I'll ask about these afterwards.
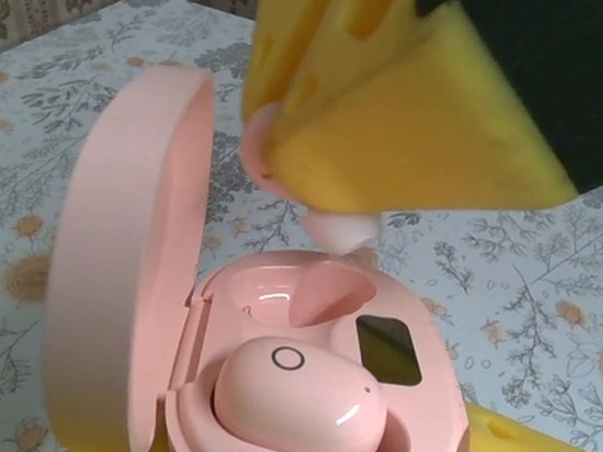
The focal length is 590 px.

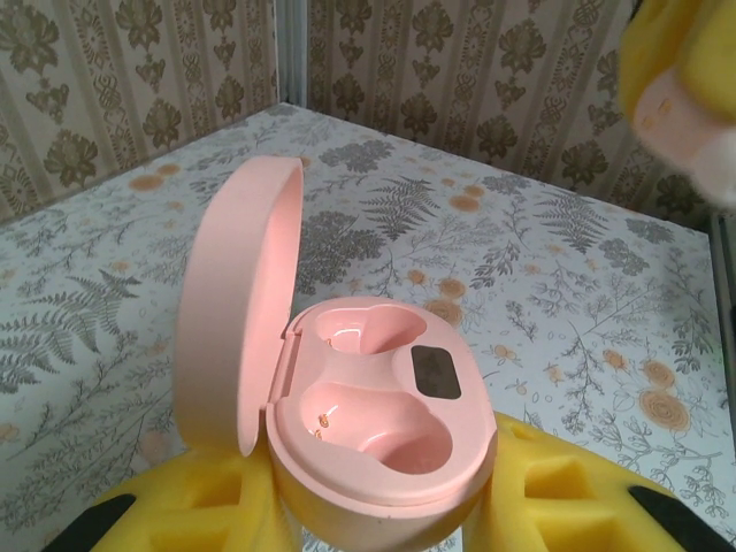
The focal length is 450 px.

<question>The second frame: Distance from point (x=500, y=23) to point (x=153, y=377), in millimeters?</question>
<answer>638 millimetres</answer>
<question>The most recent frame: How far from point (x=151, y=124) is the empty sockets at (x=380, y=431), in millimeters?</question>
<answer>681 millimetres</answer>
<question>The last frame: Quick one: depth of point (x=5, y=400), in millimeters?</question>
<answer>323 millimetres</answer>
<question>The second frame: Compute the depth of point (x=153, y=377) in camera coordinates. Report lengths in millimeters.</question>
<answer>350 millimetres</answer>
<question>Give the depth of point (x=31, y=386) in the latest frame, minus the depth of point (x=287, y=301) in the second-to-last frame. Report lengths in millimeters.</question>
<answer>227 millimetres</answer>
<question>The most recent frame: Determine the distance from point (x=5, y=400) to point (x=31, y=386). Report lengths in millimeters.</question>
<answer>17 millimetres</answer>
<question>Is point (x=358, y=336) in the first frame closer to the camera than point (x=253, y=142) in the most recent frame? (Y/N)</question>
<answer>Y</answer>
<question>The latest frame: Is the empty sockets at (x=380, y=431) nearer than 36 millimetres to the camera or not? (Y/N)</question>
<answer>N</answer>
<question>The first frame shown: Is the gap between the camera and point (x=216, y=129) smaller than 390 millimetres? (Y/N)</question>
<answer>N</answer>
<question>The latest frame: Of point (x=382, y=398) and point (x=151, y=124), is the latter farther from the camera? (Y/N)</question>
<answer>Y</answer>
